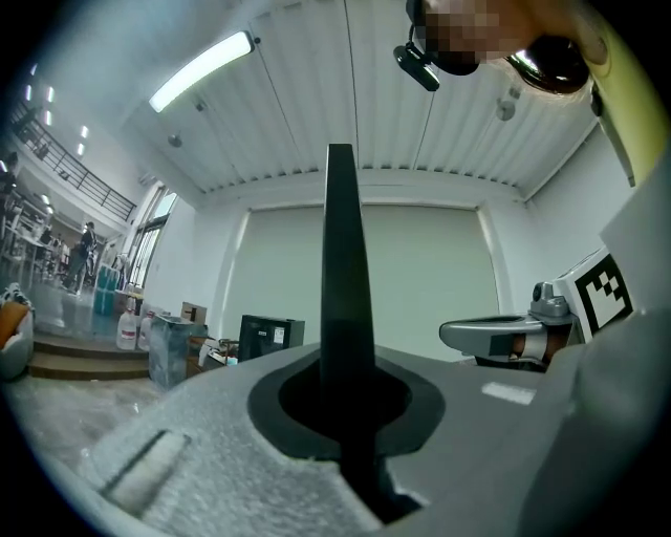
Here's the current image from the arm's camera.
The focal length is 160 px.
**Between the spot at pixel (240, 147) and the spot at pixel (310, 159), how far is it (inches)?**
~35.8 in

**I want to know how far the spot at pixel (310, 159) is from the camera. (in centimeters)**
~176.9 cm

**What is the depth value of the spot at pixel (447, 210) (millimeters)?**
~1847 mm

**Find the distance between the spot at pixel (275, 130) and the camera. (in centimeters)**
~135.1 cm

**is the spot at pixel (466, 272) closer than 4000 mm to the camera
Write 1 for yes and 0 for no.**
1

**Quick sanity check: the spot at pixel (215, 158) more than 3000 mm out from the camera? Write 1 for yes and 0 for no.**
0

